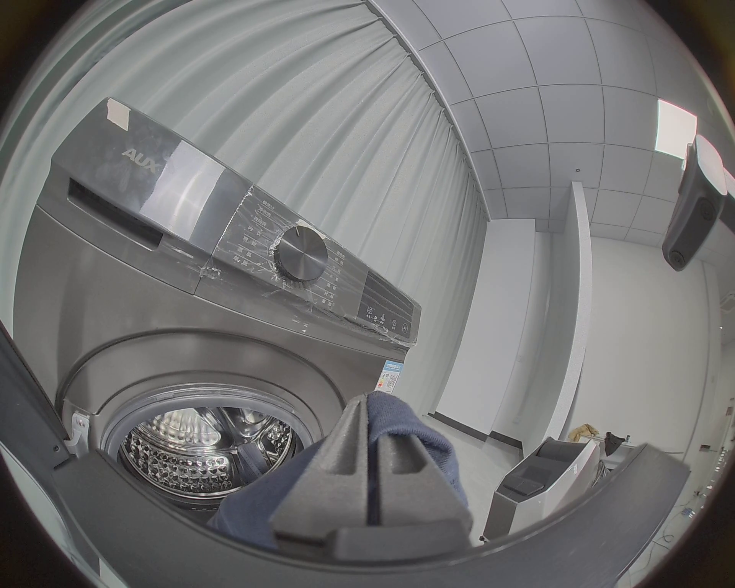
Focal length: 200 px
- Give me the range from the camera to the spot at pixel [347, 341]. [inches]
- Approximately 11.4 inches
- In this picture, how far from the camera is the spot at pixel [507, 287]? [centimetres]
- Approximately 224.9 centimetres
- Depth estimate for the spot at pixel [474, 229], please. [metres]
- Approximately 2.229 metres
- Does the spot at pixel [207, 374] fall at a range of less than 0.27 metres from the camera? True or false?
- True
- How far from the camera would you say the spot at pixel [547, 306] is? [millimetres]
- Approximately 2013 millimetres
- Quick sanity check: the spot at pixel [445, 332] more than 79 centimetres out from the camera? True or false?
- True
